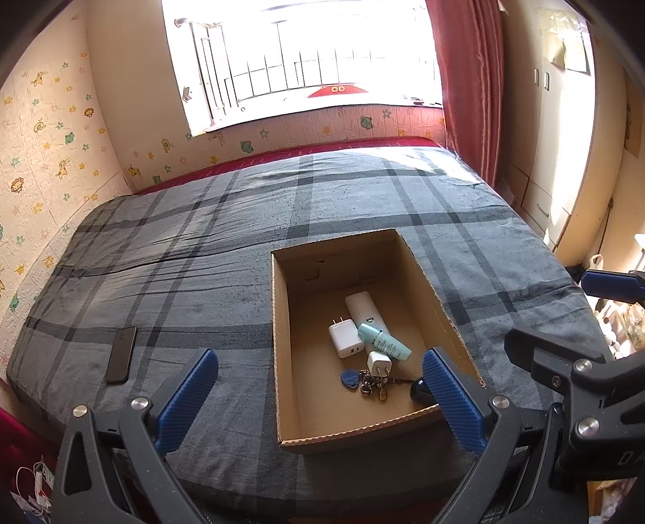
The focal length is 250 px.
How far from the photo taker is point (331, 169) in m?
0.891

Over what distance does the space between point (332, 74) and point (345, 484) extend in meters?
2.145

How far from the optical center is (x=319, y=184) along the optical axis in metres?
0.823

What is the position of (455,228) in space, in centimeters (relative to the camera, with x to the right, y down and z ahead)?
(34.3, -9.2, 57.2)

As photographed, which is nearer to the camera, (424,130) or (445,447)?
(445,447)

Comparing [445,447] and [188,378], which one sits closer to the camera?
[188,378]

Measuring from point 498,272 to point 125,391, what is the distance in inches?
32.22

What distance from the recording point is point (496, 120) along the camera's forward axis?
963mm

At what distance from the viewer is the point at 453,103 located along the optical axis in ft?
3.255

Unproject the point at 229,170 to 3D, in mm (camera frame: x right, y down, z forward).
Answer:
(-498, -502, 1211)

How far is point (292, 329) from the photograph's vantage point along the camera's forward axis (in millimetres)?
418

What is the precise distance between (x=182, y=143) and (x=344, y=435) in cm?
164.8

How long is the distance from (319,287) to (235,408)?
0.262m

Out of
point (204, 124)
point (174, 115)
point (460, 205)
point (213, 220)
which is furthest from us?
point (204, 124)

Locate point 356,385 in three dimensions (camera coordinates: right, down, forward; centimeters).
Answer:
(5.0, 17.6, 32.5)

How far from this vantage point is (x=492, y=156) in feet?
3.608

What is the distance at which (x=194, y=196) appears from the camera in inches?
36.02

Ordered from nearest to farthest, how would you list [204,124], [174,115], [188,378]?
1. [188,378]
2. [174,115]
3. [204,124]

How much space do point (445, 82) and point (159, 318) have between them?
1542 mm

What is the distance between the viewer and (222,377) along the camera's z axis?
0.359 meters

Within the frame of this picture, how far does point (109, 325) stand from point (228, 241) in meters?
0.419

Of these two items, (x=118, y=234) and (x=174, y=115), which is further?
(x=174, y=115)

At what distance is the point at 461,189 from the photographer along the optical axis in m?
0.709
